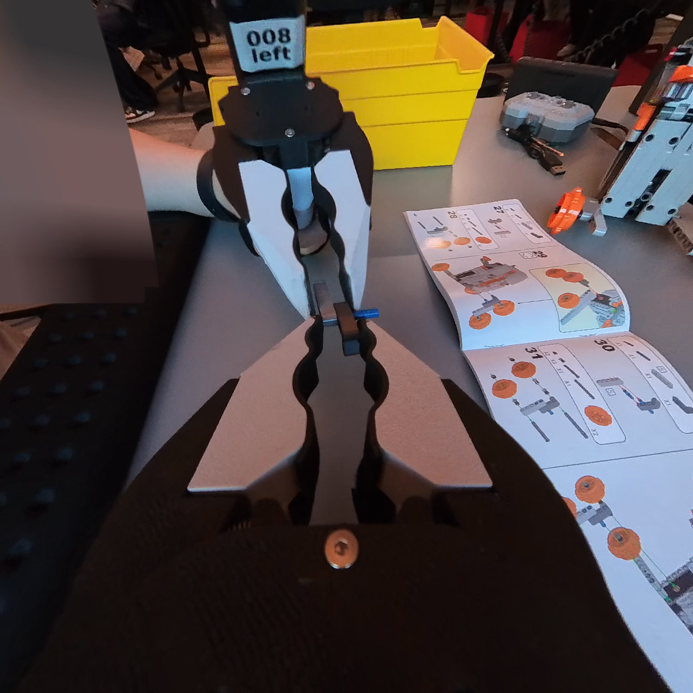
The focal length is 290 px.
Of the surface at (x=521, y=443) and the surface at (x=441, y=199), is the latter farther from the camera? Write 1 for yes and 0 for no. 1
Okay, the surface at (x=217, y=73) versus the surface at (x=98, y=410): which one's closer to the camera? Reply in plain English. The surface at (x=98, y=410) is closest.
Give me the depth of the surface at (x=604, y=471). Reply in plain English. 15.9 cm.
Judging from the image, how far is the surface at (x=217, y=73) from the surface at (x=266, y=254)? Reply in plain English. My estimate is 421.4 cm.
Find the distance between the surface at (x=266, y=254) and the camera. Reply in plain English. Somewhere near 15.8 cm.
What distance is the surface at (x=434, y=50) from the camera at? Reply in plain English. I'd say 41.9 cm.
